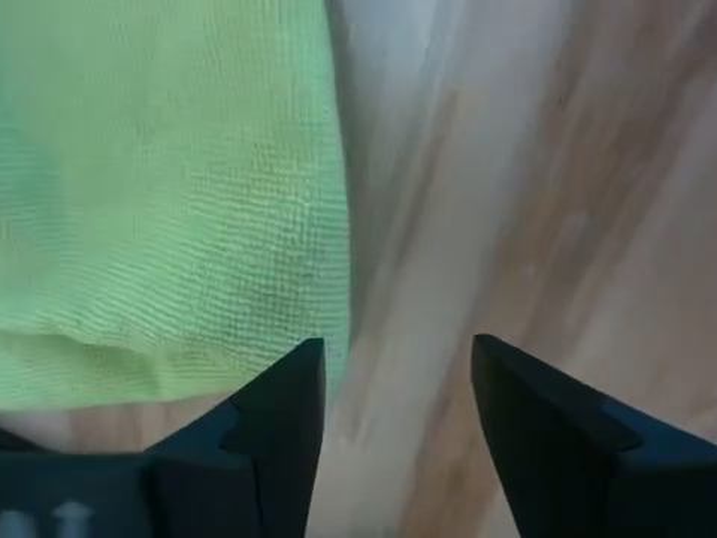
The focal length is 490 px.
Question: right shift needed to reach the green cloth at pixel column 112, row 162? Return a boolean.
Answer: False

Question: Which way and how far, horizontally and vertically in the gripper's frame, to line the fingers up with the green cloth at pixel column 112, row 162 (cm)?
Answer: Shift 7.9 cm to the left and 3.8 cm up.

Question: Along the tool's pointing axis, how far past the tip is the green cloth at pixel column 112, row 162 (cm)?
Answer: 4.4 cm or so.

